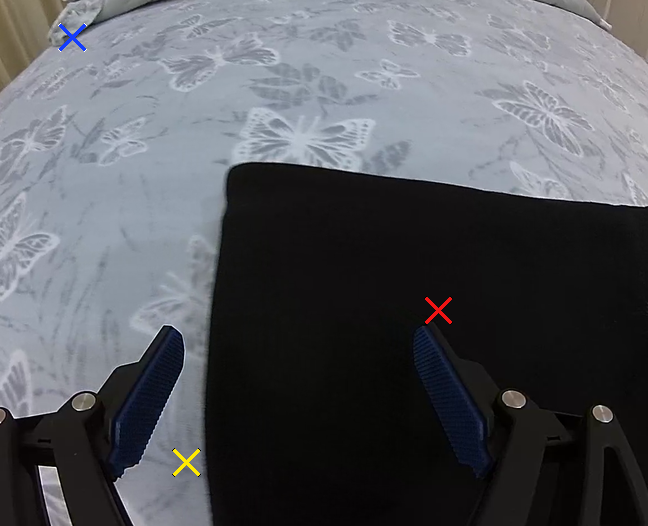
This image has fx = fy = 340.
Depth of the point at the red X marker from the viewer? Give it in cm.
About 17.4 centimeters from the camera.

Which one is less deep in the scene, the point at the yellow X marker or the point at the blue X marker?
The closer one is the point at the yellow X marker.

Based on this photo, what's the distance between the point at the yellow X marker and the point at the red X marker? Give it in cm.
Just about 14.9 centimeters.

